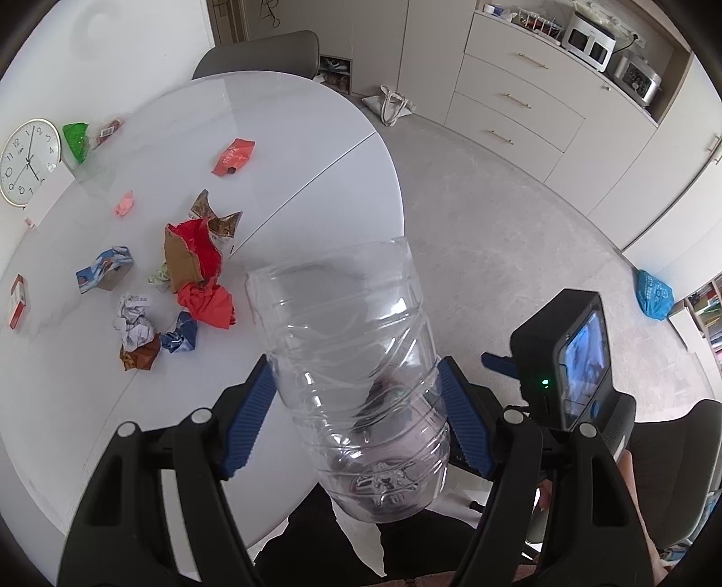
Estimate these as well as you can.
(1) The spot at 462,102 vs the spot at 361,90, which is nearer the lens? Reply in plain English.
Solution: Of the two, the spot at 462,102 and the spot at 361,90, the one nearest the camera is the spot at 462,102.
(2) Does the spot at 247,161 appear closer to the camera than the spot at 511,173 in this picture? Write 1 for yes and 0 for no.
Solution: 1
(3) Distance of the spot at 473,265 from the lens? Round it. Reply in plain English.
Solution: Measured from the camera, the spot at 473,265 is 1.2 m away.
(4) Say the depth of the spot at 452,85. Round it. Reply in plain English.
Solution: In this image, the depth of the spot at 452,85 is roughly 1.3 m.
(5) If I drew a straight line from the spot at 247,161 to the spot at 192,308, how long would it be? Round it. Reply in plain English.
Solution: Measured point to point, the spot at 247,161 and the spot at 192,308 are 0.3 m apart.
